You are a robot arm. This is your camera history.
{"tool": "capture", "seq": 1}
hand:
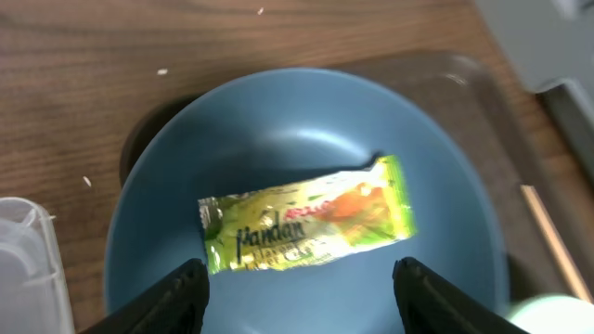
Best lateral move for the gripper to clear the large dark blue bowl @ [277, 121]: right.
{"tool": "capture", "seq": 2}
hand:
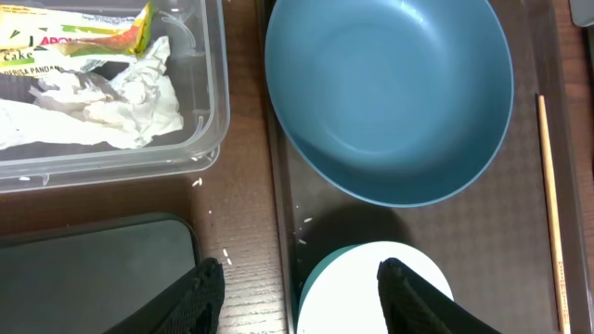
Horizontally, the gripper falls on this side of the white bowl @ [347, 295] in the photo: left
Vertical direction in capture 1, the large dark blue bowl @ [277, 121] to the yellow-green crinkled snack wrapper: down.
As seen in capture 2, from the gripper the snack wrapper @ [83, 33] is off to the left.
